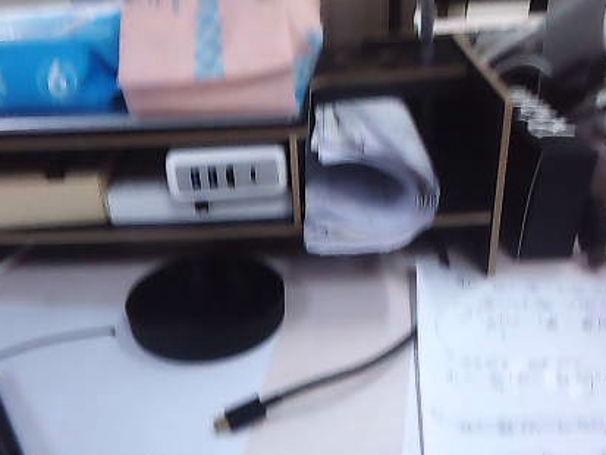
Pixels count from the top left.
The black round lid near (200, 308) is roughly 3.9 inches across.
